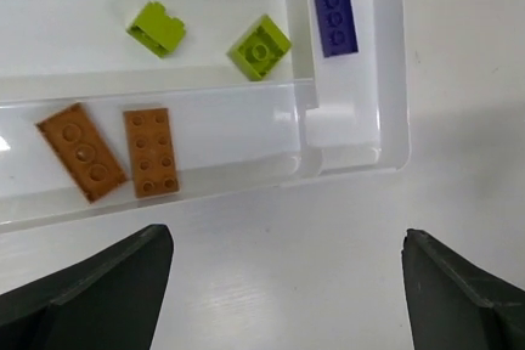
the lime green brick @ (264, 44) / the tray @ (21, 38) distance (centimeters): 17.1
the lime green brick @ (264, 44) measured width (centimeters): 4.6
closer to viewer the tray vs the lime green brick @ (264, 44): tray
